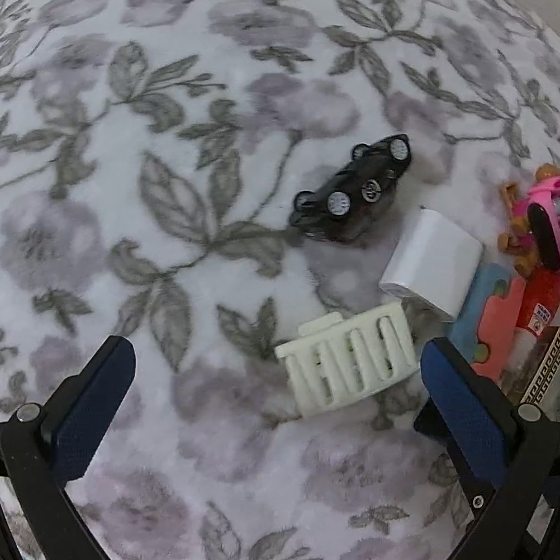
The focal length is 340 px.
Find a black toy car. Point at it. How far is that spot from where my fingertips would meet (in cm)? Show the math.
Where the fingertips would meet: at (275, 331), depth ≈ 13.1 cm
Black toy car: at (337, 212), depth ≈ 14.4 cm
Ahead = object depth − fingertip depth = 14.4 − 13.1 = 1.3 cm
Right of the fingertips ≈ 2.7 cm
Down from the fingertips ≈ -4.7 cm
Straight-line distance = √(ahead² + right² + down²) = √(1.3² + 2.7² + (-4.7)²) = 5.6 cm
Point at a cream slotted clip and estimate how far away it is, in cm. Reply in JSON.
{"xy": [340, 361], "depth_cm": 11.9}
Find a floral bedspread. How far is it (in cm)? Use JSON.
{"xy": [76, 149], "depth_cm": 17.0}
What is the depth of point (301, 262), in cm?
17.0
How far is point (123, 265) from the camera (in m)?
0.160
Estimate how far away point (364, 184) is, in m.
0.149
